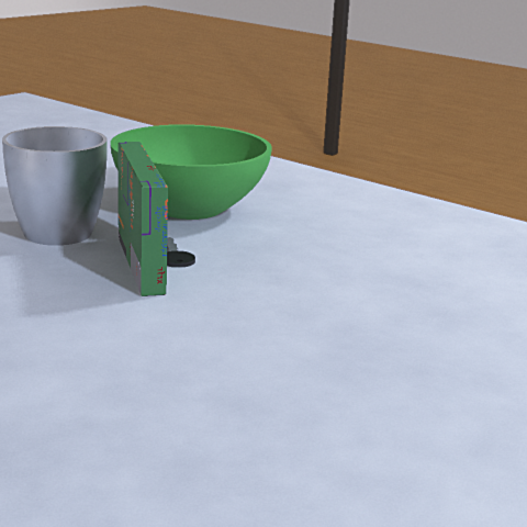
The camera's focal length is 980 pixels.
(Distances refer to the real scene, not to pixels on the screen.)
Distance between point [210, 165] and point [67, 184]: 10.1 centimeters
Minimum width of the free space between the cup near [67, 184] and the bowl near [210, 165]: 1.6 centimeters
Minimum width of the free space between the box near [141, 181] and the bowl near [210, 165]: 1.4 centimeters
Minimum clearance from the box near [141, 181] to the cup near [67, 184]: 0.9 centimeters
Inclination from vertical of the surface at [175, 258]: 88 degrees
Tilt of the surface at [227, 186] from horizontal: 66 degrees
